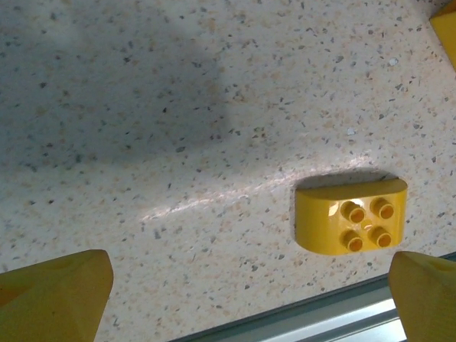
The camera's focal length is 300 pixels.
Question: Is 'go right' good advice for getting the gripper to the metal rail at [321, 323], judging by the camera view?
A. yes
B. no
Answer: A

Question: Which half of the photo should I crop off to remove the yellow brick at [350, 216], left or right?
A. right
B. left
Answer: A

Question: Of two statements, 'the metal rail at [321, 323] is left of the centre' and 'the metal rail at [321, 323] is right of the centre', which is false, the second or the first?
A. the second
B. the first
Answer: B

